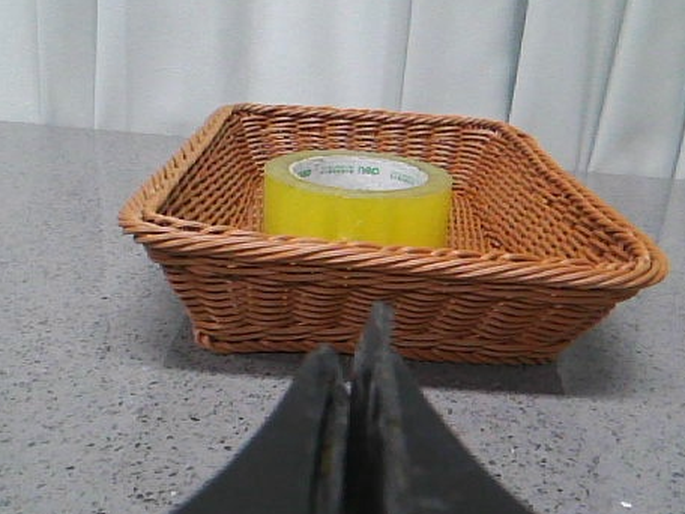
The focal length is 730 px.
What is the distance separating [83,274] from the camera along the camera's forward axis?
426mm

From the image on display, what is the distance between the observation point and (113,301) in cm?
39.4

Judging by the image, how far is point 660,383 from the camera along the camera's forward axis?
0.355 m

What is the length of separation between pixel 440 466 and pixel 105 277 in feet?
1.229

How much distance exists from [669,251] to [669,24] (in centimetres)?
31.5

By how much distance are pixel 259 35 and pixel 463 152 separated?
26.7cm

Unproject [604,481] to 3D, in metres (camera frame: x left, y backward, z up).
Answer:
(-0.099, -0.279, -0.085)

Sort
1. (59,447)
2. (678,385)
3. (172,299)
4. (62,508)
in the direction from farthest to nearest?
(172,299)
(678,385)
(59,447)
(62,508)

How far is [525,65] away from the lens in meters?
0.747

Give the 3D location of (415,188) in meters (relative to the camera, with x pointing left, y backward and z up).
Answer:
(-0.040, -0.404, 0.038)

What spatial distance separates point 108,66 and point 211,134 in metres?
0.320

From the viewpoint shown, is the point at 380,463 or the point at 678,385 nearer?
the point at 380,463

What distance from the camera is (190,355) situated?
345 mm

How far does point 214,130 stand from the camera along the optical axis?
0.509 metres

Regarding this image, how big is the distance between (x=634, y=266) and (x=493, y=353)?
0.076 m

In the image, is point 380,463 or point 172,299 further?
point 172,299

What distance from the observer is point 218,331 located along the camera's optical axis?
1.112ft

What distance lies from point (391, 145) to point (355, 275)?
323mm

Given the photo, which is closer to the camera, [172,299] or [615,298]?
[615,298]

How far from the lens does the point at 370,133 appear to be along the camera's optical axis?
1.996 feet

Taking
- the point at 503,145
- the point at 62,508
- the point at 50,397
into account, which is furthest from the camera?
the point at 503,145

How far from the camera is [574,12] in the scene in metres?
0.728

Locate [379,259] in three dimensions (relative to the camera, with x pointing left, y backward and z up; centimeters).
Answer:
(-1.5, -29.7, -0.1)
